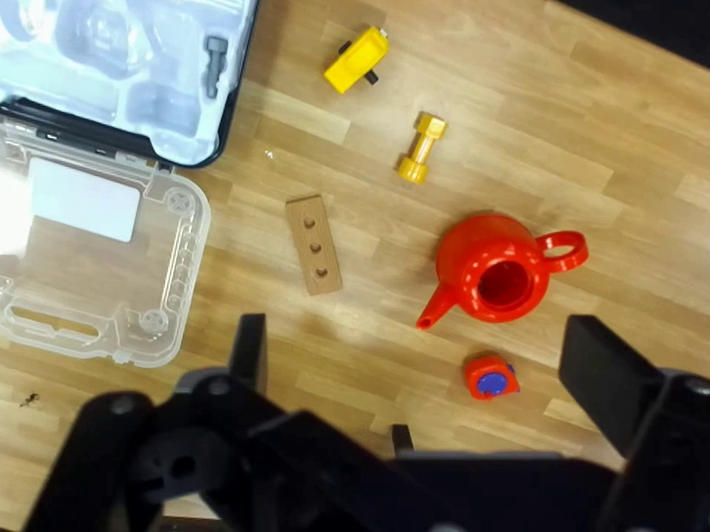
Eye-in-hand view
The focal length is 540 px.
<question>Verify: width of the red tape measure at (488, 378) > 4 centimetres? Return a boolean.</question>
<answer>true</answer>
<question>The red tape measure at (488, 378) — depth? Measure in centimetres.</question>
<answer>63.2 centimetres</answer>
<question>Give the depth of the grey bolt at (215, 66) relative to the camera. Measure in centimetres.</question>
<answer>50.8 centimetres</answer>
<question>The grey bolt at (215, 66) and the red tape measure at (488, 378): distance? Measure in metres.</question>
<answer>0.449 metres</answer>
